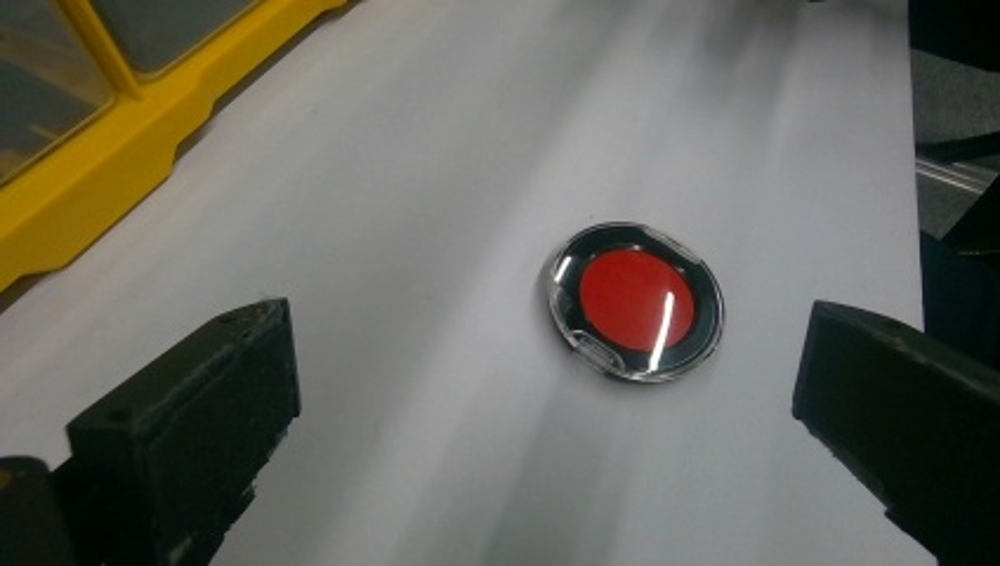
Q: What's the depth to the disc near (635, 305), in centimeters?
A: 17.6
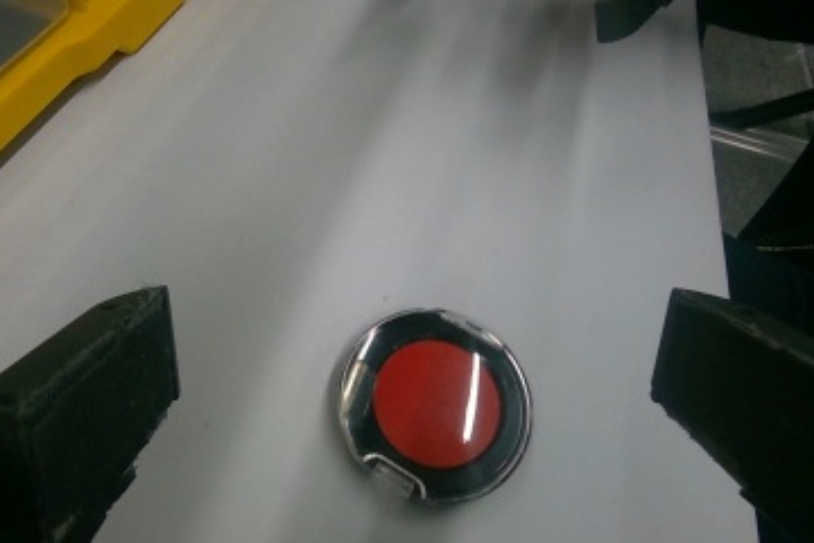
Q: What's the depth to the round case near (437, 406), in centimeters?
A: 15.4
